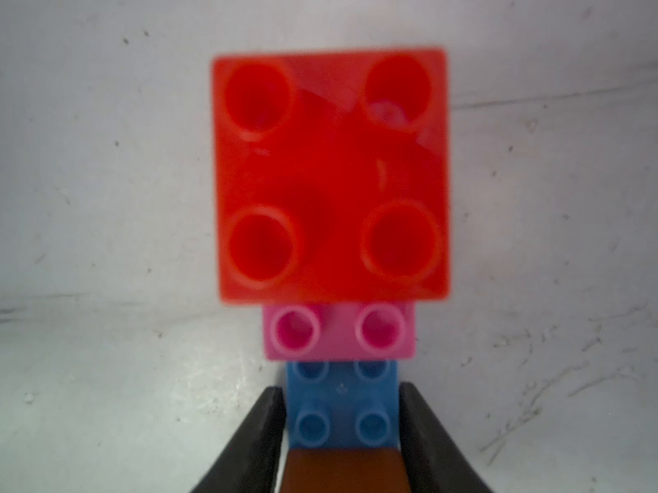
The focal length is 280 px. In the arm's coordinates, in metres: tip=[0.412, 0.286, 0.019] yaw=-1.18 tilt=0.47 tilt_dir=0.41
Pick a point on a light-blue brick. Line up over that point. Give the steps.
Light-blue brick: at (343, 407)
Going straight down, the gripper lands at: (339, 401)
Error right in the image ≈ 0.001 m
Error up in the image ≈ 0.007 m, after correcting for the viewing angle (in raw pixels, the point is below the landing spot)
Image right, in the arm's axes = (cos(yaw), sin(yaw)) = (cos(-1.18), sin(-1.18)) = (0.381, -0.925)
Image up, in the arm's axes = (-sin(yaw), cos(yaw)) = (0.925, 0.381)
Move = error right · image right + error up · image up = 0.001 · (0.381, -0.925) + 0.007 · (0.925, 0.381) = (0.007, 0.002) m
Goal = tip + move = (0.412, 0.286) + (0.007, 0.002) = (0.419, 0.288) m
Length of the move = √(0.007² + 0.002²) = 0.007 m
Lined up before the move (within 0.02 m)? 0.007 < 0.02, so yes
